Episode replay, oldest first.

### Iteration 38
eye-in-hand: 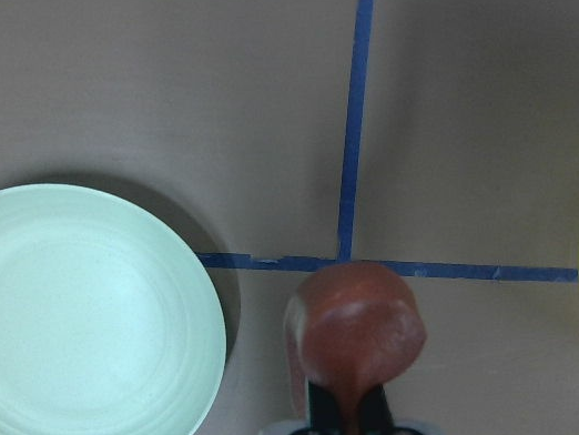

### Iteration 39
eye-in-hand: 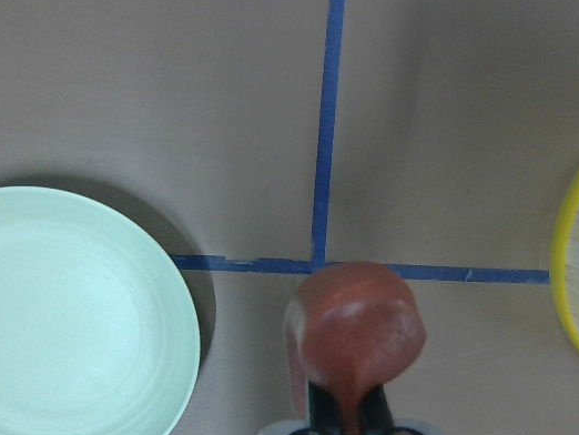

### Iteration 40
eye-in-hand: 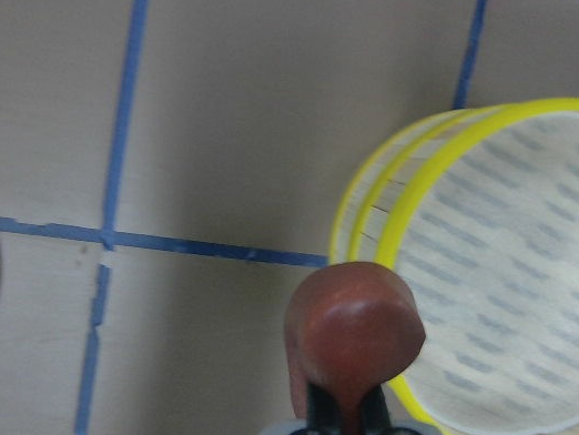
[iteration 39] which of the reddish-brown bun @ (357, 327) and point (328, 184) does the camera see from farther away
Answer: point (328, 184)
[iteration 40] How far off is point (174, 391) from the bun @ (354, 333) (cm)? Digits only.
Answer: 30.9
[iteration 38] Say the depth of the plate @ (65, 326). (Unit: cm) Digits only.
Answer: 33.9
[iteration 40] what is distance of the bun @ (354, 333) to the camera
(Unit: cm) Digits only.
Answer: 13.4
